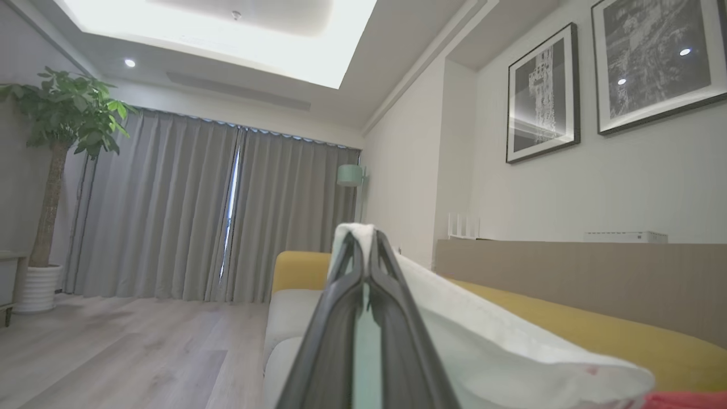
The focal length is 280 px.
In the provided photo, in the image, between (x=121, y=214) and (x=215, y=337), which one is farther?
(x=121, y=214)

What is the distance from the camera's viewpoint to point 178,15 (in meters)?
2.204

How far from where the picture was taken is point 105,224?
8.978ft

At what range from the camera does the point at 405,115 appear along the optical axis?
2431 mm

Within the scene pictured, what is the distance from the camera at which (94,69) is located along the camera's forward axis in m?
2.683

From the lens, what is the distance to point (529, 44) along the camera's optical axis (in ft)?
5.102

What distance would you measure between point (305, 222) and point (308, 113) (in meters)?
1.332

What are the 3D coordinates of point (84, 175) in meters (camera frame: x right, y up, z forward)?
(-2.844, 0.425, 2.709)

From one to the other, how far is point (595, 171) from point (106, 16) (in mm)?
3558

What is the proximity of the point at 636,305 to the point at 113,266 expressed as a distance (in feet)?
12.685

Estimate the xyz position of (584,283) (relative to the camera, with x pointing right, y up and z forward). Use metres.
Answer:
(0.730, -0.220, 0.900)

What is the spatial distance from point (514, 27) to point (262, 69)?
2086 mm

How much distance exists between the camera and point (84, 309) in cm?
223.3

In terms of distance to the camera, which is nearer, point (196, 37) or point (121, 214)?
point (196, 37)

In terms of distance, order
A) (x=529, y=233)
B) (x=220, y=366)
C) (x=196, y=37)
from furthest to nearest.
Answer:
(x=196, y=37) → (x=220, y=366) → (x=529, y=233)

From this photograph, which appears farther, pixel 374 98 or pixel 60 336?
pixel 374 98

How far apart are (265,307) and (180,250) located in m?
1.102

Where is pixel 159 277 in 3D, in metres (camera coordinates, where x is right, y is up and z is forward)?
(-2.149, -0.632, 2.863)

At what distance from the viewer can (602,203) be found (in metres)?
1.103

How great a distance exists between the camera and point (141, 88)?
2898 millimetres

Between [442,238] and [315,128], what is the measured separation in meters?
2.367

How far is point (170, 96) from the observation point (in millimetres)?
2986

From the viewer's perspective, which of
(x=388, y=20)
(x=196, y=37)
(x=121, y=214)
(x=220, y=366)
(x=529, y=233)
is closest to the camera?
(x=529, y=233)
